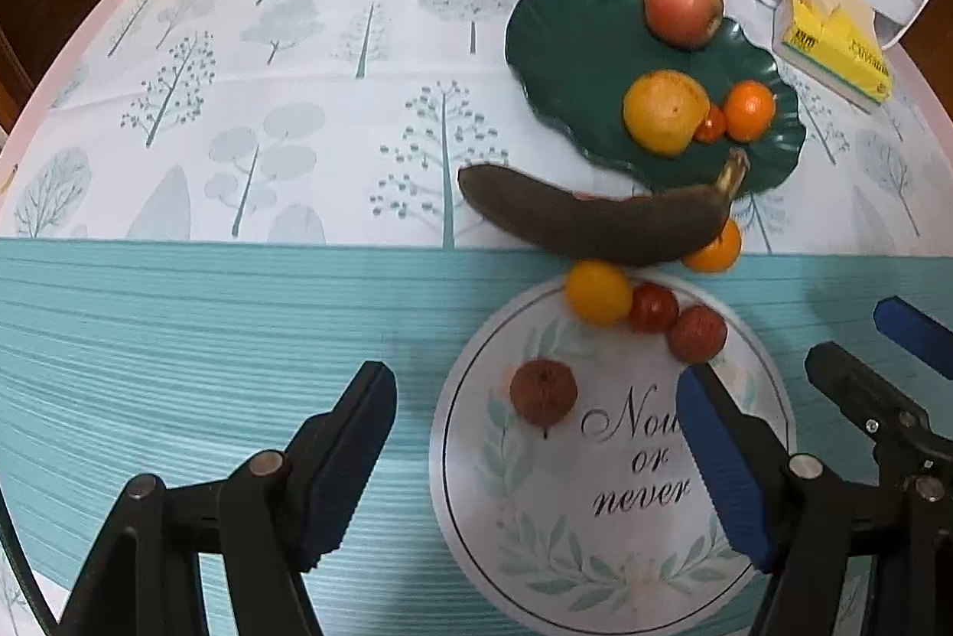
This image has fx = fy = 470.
In reality, the wrinkled red fruit near (543, 391) is 32 mm wide.
Given the yellow tissue pack near (836, 45) and the yellow-orange fruit near (665, 112), the farther one from the lens is the yellow tissue pack.
Measured point to point, the wrinkled red fruit near (543, 391) and the dark green plate near (572, 53) are 258 mm apart.
From the camera's viewpoint, the closer of the wrinkled red fruit near (543, 391) and the tangerine near (749, 110) is the wrinkled red fruit.
Checking the apple near (683, 8) against the blackened banana near (595, 221), the farther from the camera turns out to be the apple.
